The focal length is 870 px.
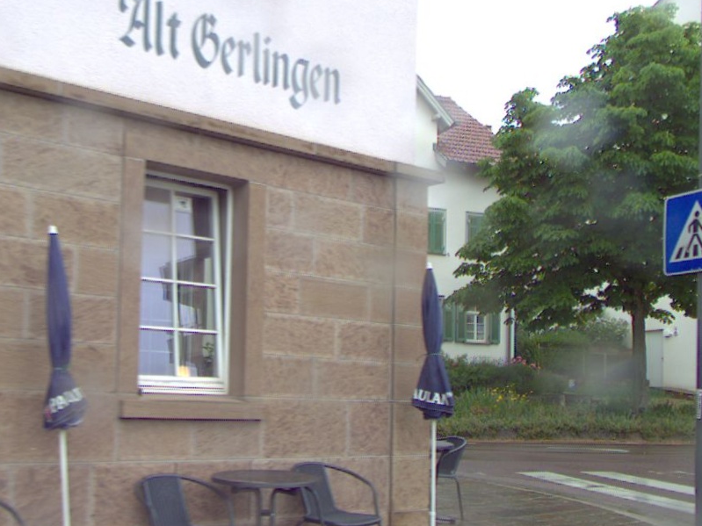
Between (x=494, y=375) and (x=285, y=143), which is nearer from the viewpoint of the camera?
(x=285, y=143)

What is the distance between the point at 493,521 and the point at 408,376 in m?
1.89

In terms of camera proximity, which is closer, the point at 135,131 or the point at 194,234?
the point at 135,131

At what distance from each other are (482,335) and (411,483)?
74.8 feet

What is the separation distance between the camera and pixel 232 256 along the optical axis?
236 inches

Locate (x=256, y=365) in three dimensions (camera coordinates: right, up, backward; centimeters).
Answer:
(-66, -69, -601)

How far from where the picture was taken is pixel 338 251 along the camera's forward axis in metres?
6.65

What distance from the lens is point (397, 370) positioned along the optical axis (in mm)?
6916

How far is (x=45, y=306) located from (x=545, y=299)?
68.2 feet

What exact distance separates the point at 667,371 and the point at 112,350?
32596mm

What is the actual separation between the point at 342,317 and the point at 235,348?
38.2 inches

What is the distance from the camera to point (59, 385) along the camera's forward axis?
181 inches

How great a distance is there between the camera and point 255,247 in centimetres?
607

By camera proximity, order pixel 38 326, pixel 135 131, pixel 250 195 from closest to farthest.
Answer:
1. pixel 38 326
2. pixel 135 131
3. pixel 250 195

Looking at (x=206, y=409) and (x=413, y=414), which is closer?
(x=206, y=409)

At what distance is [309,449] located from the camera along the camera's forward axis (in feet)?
20.4

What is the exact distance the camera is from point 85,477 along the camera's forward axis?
4.95 metres

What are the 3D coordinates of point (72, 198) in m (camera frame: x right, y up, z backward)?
(-1.69, 0.39, -5.11)

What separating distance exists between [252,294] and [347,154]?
132 cm

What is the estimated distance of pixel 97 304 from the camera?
5150 mm

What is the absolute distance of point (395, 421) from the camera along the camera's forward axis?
22.3 feet

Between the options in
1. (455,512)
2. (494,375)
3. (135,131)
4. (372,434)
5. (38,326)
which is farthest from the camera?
(494,375)

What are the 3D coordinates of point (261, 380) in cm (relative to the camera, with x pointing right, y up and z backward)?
(-62, -79, -603)
